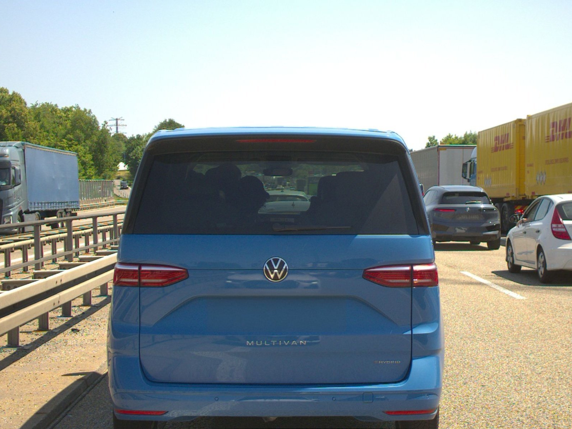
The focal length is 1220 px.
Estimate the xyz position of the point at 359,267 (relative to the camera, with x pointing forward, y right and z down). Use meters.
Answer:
(6.33, 0.38, 0.27)

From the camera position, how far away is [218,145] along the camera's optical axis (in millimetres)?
6406

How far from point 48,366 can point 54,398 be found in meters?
1.45

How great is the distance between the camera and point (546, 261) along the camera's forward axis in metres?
20.6

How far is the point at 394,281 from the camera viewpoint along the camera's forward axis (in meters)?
6.32

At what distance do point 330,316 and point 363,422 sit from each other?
0.57 meters

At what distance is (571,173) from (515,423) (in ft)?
92.3

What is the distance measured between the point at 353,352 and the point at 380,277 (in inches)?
16.1

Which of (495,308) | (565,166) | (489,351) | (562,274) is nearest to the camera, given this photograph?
(489,351)

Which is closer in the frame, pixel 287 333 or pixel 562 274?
pixel 287 333

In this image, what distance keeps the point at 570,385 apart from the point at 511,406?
1.18m

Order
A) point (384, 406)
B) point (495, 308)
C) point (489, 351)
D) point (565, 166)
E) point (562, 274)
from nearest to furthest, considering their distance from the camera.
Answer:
point (384, 406) → point (489, 351) → point (495, 308) → point (562, 274) → point (565, 166)

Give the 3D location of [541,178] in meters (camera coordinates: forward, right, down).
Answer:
(39.48, 8.25, -1.16)

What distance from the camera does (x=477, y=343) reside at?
40.3ft

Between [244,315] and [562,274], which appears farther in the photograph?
[562,274]

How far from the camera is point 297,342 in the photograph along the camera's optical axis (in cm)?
633

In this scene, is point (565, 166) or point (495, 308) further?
point (565, 166)

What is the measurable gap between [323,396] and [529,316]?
8.93 meters

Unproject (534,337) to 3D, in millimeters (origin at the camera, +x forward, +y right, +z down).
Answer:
(12696, 2579, 1269)

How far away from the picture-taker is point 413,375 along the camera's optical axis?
6.35 meters

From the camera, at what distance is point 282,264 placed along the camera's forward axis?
6313 millimetres

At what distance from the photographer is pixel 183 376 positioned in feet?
20.8

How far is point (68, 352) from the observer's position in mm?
10919
